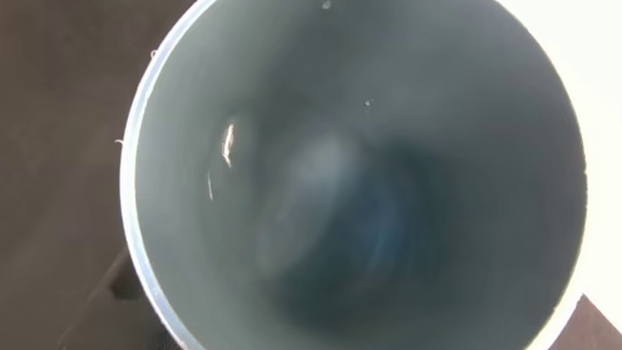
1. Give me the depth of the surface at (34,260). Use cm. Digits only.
21
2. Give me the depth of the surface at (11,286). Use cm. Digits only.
21
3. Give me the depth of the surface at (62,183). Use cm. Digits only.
22
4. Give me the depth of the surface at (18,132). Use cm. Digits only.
20
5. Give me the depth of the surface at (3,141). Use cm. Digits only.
20
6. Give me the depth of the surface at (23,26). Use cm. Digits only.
20
